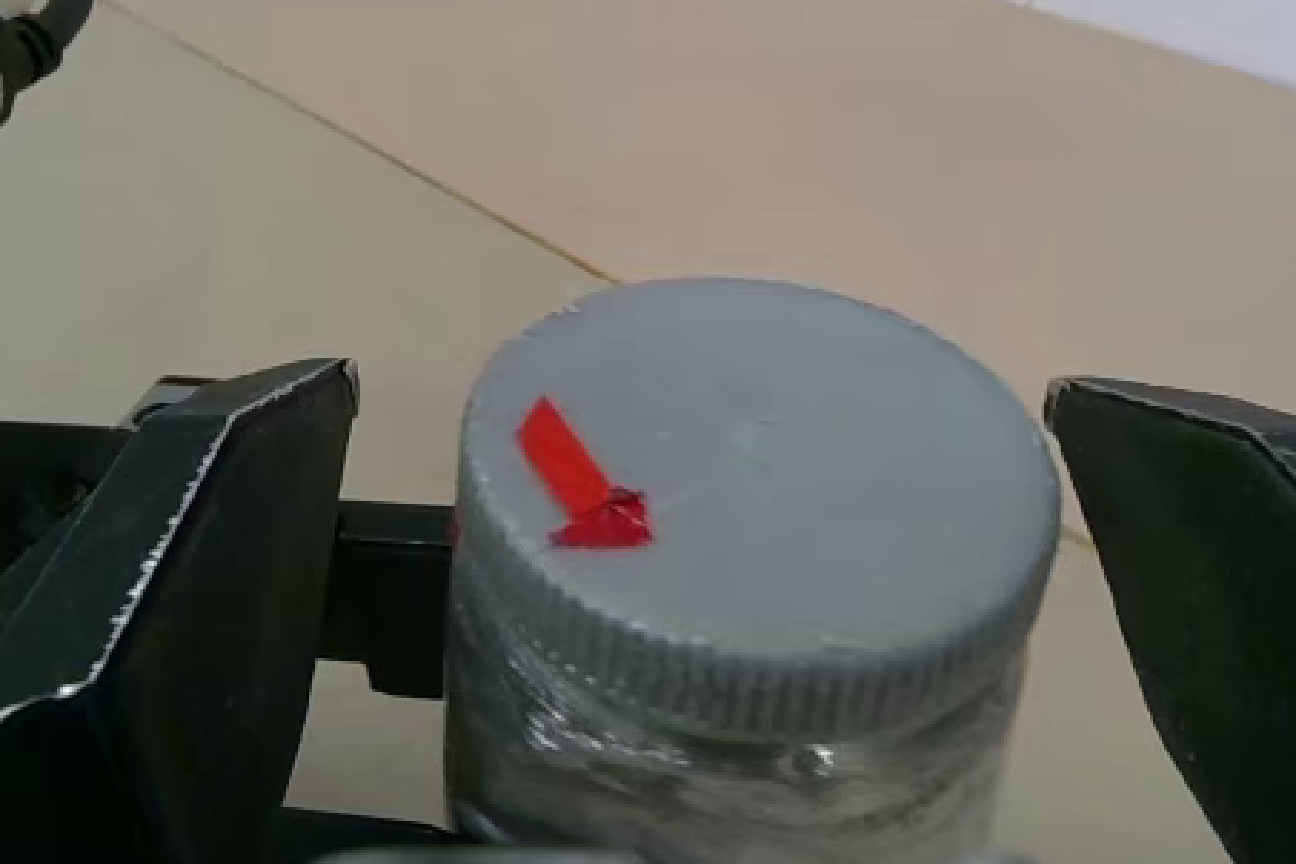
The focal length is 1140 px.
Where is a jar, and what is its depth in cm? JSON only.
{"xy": [753, 688], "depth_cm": 7.2}
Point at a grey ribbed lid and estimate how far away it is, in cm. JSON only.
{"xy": [853, 493], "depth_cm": 8.3}
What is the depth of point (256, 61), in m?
0.497
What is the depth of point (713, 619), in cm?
7.3
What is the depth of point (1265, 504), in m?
0.072
